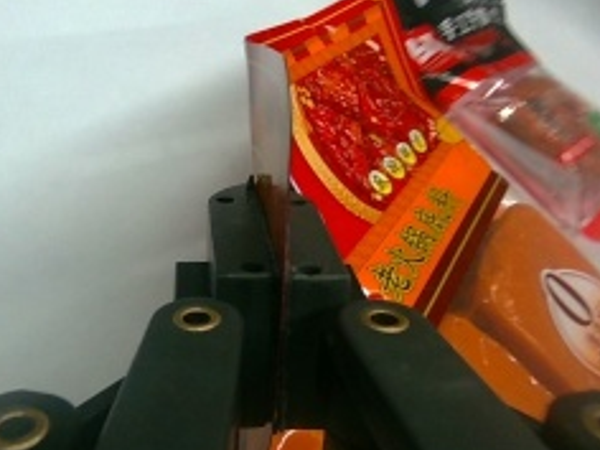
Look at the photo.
Query: What's the spatial distance between the spot at pixel x=329, y=161 and the spot at pixel x=128, y=250? Measure in centimetres. A rough figure will do. Number only.
Result: 6
Query: Who's farther from the camera here, the spot at pixel x=128, y=250 or the spot at pixel x=552, y=13?
Result: spot at pixel x=552, y=13
Query: Hey, which is nearer the camera, the spot at pixel x=329, y=161 or the spot at pixel x=26, y=258?
Result: spot at pixel x=26, y=258
Query: the depth at the spot at pixel x=385, y=222? Measure in centimetres. A rough figure will do. Number only.
Result: 17
Query: camera to the spot at pixel x=156, y=174 distance pls
Measure in centimetres. A rough figure will do. Number only.
Result: 17
Query: The spot at pixel x=19, y=31 is how far from the camera? Measure in centimetres. A rough figure will do. Number only.
Result: 18
Query: Can you estimate how far the spot at pixel x=385, y=222 is from the spot at pixel x=19, y=31? Measure in centimetres. A rough figure will do. Number only.
Result: 14
